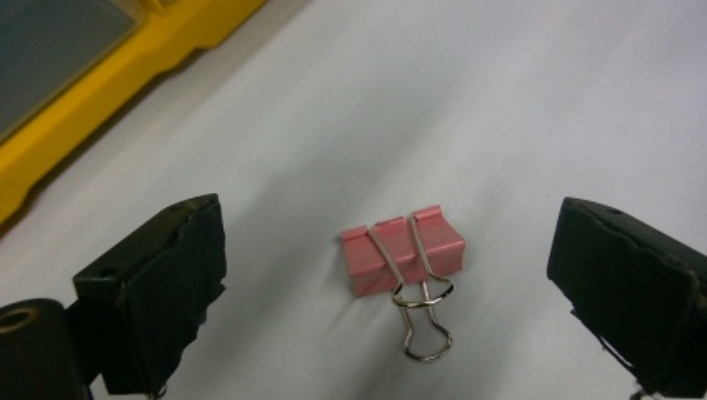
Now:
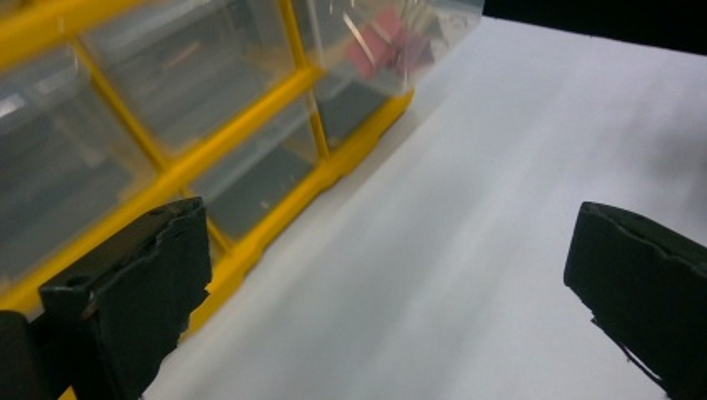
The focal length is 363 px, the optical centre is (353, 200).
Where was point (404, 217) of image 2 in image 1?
[302, 133]
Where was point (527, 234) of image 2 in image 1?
[526, 176]
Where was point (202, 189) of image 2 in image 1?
out of view
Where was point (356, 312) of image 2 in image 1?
hidden
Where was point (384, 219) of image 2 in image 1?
[266, 135]
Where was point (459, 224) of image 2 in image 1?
[401, 150]
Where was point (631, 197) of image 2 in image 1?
out of view
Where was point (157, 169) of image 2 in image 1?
out of view
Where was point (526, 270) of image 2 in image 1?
[512, 251]
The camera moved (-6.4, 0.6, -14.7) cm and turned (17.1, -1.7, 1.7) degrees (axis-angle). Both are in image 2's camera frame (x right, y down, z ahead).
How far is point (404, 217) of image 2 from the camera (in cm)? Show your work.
Match in image 1: (302, 133)
Lens distortion: small
With the camera's turn undone = (302, 133) rotated by (-17.1, 1.7, -1.7) degrees = (313, 244)
Shift in x = 313 - 404 = -91 px
Pixels from centre = 313 - 353 = -40 px
Depth = (focal length * move right - pixels from centre * move ahead) / shift = (363 * (-6.4) - (-40) * (-14.7)) / (-91) = (-2323.2 - 588) / (-91) = -2911.2 / (-91) = 32.0 cm
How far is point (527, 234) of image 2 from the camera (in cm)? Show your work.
Match in image 1: (526, 176)
Lens distortion: small
With the camera's turn undone = (526, 176) rotated by (-17.1, 1.7, -1.7) degrees = (545, 281)
Shift in y = 281 - 234 = 47 px
Pixels from centre = 281 - 200 = 81 px
Depth = (focal length * move down - pixels from centre * move ahead) / shift = (363 * 0.6 - 81 * (-14.7)) / 47 = (217.8 - (-1190.7)) / 47 = 1408.5 / 47 = 30.0 cm
